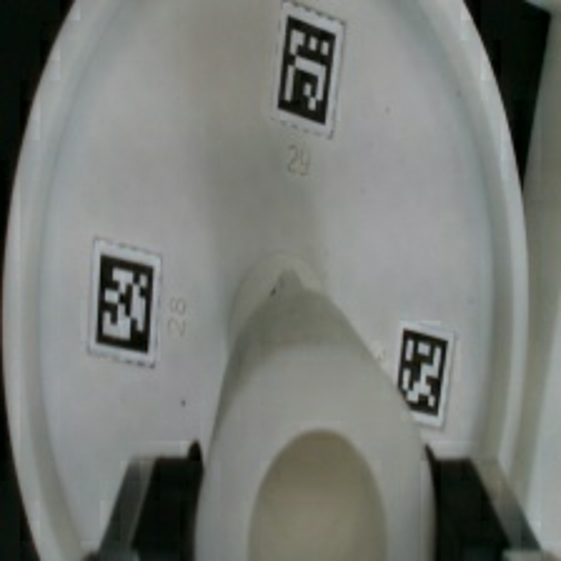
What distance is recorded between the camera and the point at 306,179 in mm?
160

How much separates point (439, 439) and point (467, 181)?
6.5 cm

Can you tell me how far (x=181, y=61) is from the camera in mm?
150

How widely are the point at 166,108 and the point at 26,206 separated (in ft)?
0.17

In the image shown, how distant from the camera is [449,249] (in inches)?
6.69

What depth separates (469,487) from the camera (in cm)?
7.4

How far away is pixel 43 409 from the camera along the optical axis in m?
0.15

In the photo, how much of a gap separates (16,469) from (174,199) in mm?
81

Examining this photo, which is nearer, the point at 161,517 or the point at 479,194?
the point at 161,517

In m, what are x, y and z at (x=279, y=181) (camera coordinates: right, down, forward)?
(-0.002, -0.021, 0.159)

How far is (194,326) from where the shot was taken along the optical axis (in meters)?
0.16

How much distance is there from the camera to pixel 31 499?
0.15m

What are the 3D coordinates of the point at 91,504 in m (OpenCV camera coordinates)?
(-0.078, 0.052, 0.161)

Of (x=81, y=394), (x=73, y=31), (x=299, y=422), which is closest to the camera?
(x=299, y=422)

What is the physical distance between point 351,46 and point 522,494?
0.12 m

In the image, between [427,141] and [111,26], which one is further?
[427,141]

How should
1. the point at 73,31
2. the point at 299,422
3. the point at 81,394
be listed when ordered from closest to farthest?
the point at 299,422 → the point at 73,31 → the point at 81,394

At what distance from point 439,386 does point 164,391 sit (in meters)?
0.12

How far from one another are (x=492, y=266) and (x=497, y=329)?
0.61 inches

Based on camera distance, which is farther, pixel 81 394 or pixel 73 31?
pixel 81 394

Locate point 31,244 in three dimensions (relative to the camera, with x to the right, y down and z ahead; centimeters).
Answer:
(-9.0, -0.6, 14.1)

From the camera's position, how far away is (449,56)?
156mm

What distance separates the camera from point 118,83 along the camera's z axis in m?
0.15
